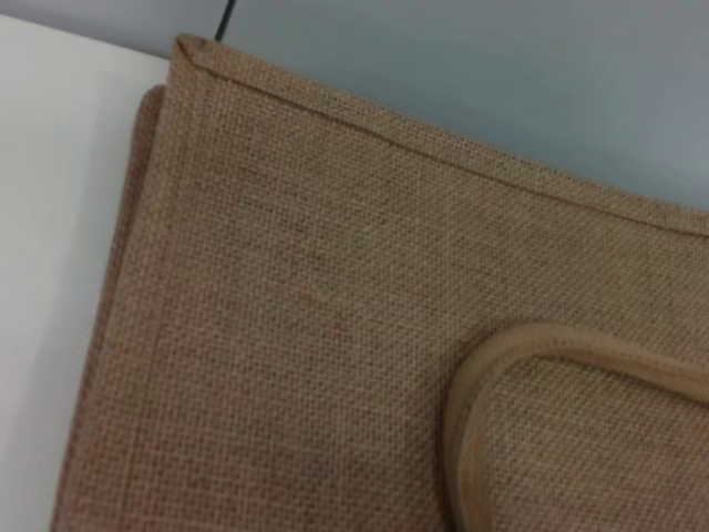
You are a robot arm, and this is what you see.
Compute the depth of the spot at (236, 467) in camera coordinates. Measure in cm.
About 24.3 cm from the camera.

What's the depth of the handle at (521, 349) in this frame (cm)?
About 31.0 cm from the camera.

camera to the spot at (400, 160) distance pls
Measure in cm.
Somewhere near 34.6 cm.

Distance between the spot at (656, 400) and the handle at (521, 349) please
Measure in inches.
I get 3.4 in.

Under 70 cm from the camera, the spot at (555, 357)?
yes

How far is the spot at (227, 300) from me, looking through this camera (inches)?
Roughly 10.7 in from the viewpoint.

